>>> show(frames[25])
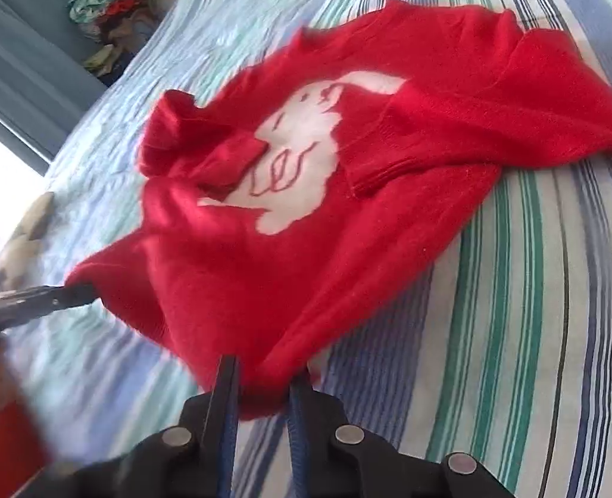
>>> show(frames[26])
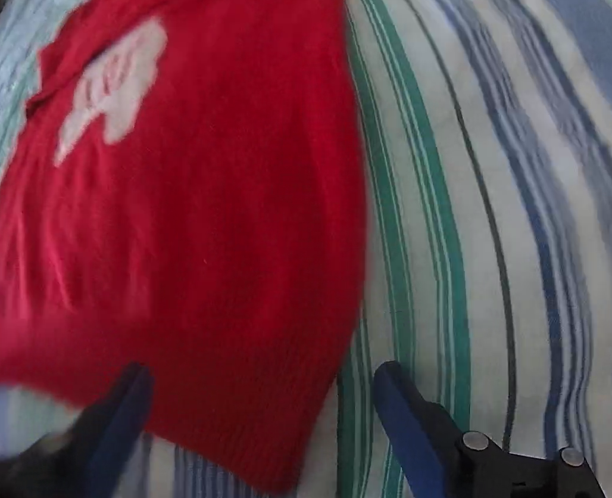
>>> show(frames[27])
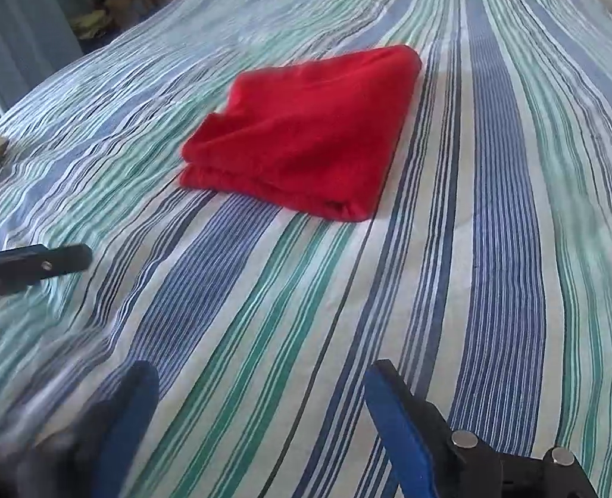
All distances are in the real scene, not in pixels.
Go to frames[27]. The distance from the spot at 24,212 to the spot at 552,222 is 0.53m.
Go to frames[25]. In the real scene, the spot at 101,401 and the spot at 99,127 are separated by 0.84m, point to point.
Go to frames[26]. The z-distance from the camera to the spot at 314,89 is 0.14m.
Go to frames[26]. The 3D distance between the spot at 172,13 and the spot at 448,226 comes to 0.23m.
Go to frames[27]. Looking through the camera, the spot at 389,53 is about 0.37m away.
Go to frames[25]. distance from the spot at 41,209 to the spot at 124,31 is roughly 1.71m
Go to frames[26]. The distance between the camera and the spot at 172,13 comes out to 0.21m.
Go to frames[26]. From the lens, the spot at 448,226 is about 0.11m away.
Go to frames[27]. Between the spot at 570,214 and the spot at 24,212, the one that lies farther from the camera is the spot at 24,212.
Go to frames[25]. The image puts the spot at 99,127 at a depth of 0.84m.
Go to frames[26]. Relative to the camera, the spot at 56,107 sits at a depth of 0.24m.
